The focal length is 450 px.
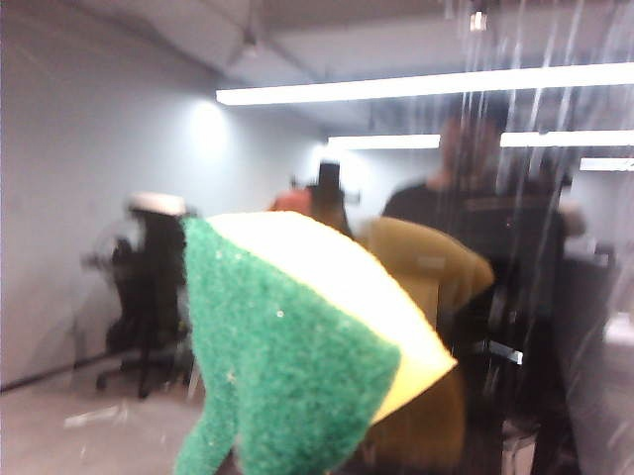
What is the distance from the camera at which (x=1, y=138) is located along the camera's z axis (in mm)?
3004

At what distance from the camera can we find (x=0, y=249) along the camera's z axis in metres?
3.05

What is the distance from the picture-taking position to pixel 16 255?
10.268 feet

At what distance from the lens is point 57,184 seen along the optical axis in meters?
3.30
